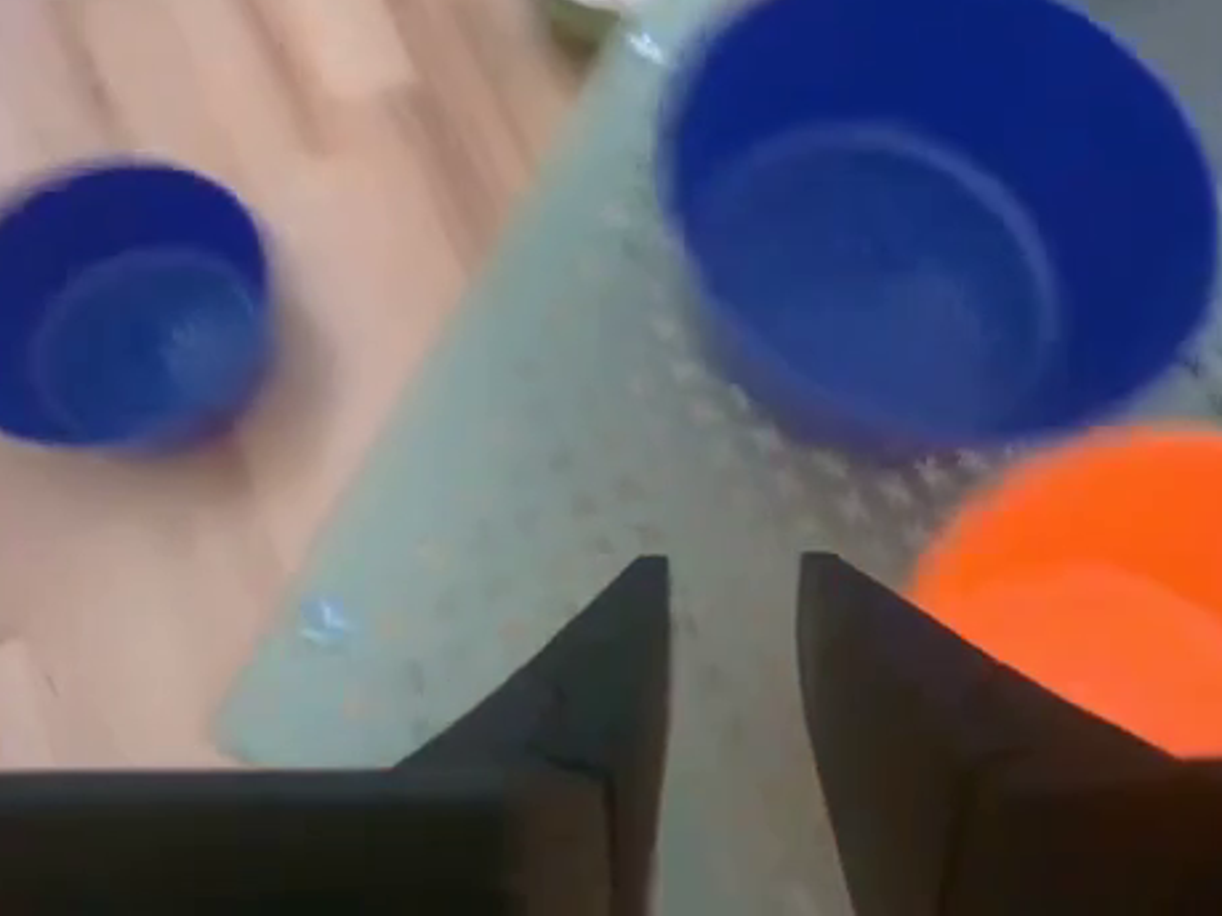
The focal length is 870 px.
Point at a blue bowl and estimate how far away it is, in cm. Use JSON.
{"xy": [938, 182], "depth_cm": 22.9}
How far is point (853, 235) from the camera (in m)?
0.224
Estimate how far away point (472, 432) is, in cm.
19.7
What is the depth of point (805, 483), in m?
0.200
